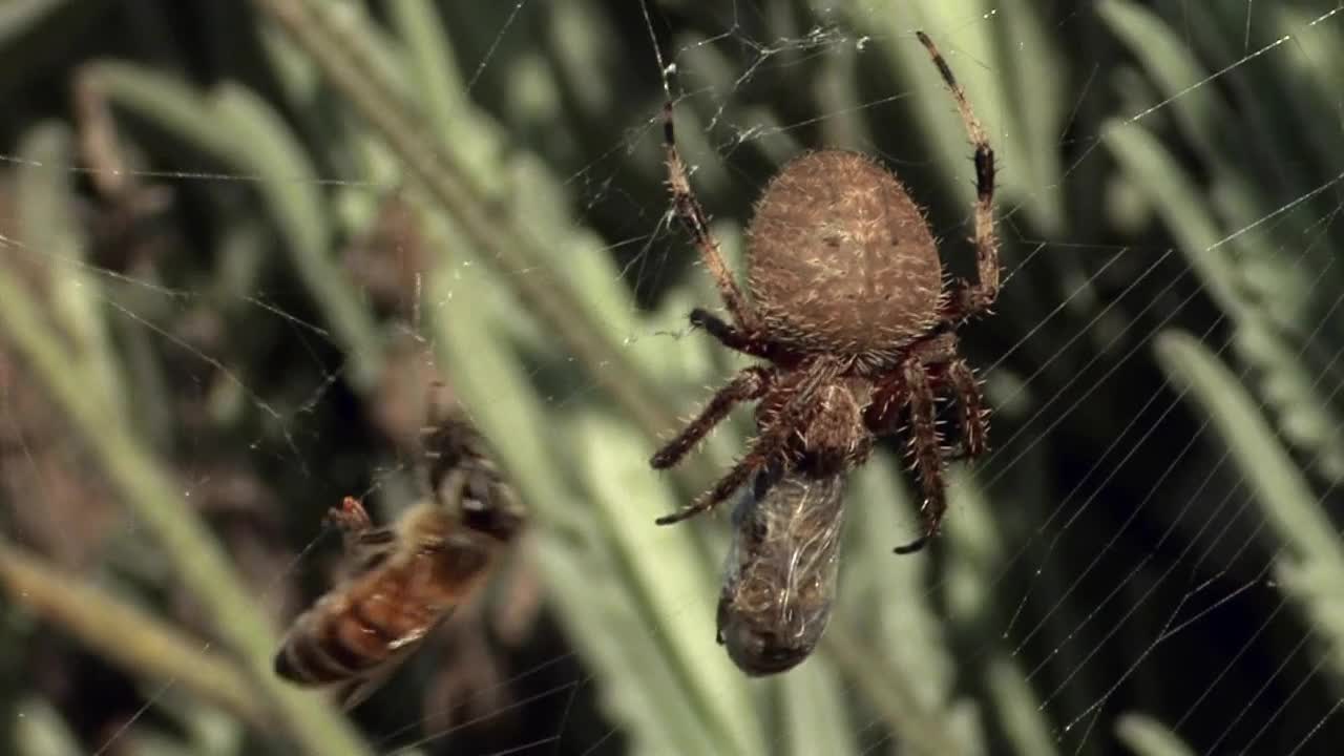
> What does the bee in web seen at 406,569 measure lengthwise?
About 0.5 in, I think.
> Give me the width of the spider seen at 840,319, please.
My estimate is 0.5 in.
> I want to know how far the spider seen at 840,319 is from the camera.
4.7 in or so.
